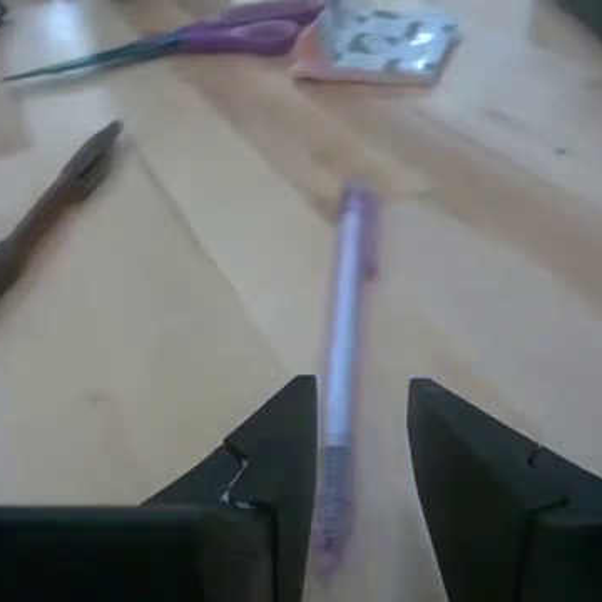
**Question:** Would it be a mistake to say the scissors at (256, 27) is farther from the camera than the pale purple pen at (353, 268)?
a. no b. yes
**Answer:** a

**Question:** Viewing the camera frame through a mirror by mistake, on which side of the gripper would the scissors at (256, 27) seem to be, left or right?
a. right b. left
**Answer:** a

**Question:** If the pale purple pen at (353, 268) is nudged a bit to the left in the camera view, does the horizontal gap between it and the scissors at (256, 27) shrink?
a. yes b. no
**Answer:** a

**Question:** To bring the camera into contact with one of the pale purple pen at (353, 268) or the scissors at (256, 27), which needs more travel?
a. the pale purple pen b. the scissors
**Answer:** b

